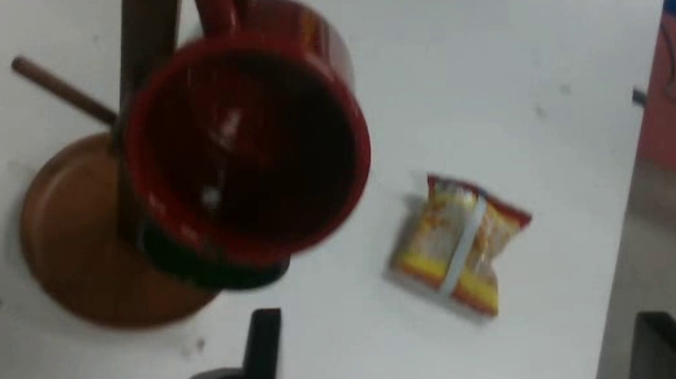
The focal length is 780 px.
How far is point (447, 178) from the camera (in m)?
0.593
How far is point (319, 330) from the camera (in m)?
0.535
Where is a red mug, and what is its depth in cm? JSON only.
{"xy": [247, 139], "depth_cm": 37.1}
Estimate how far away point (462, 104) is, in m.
0.646
